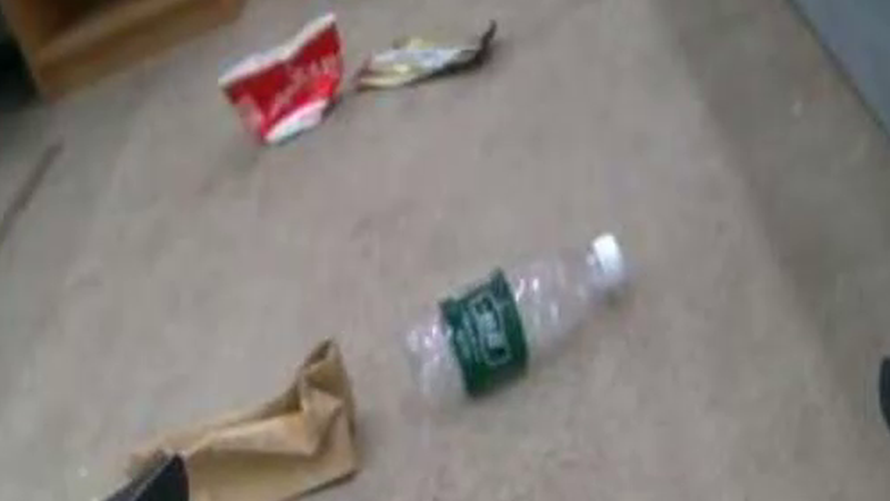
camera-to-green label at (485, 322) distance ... 64.9 centimetres
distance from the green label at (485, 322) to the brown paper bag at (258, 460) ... 18.7 centimetres
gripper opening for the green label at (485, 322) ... 5.2 centimetres
